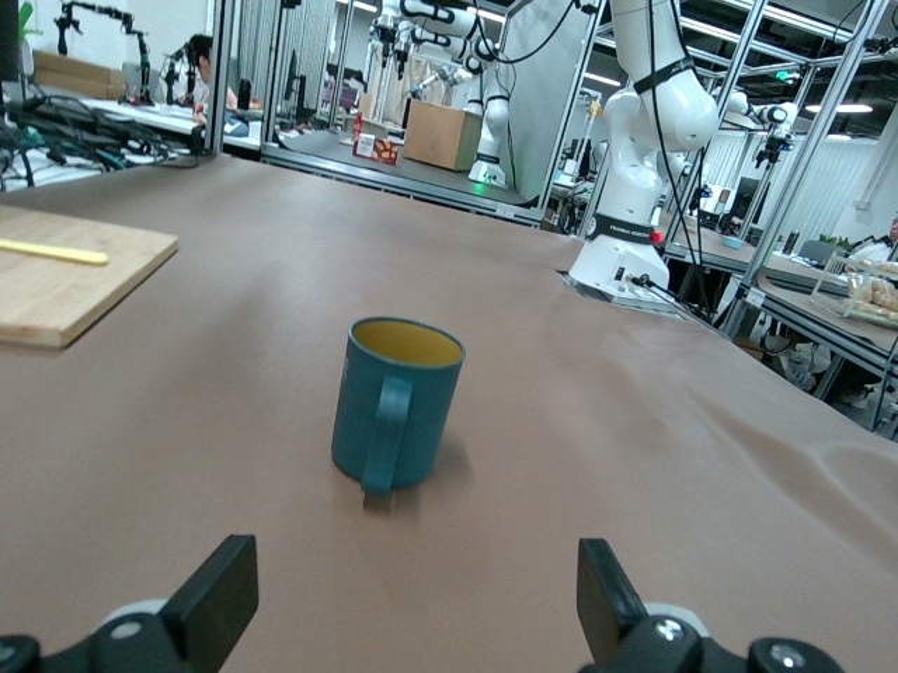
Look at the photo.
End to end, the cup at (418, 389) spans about 122 mm.
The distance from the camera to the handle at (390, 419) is 330 mm.
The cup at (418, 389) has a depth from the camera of 342 mm.
